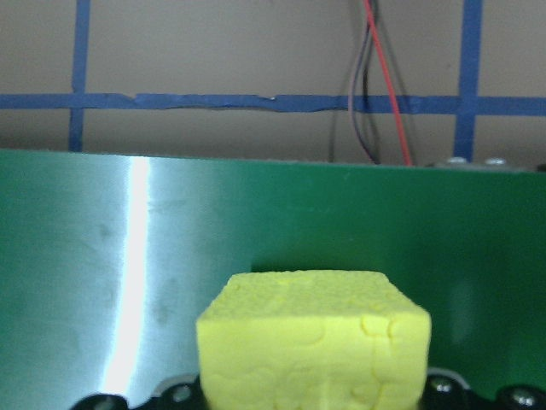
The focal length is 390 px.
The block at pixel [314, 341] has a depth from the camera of 0.105 m.
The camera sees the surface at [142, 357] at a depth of 0.179 m.
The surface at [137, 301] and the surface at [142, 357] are 0.025 m apart.
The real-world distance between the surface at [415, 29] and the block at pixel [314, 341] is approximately 0.184 m.
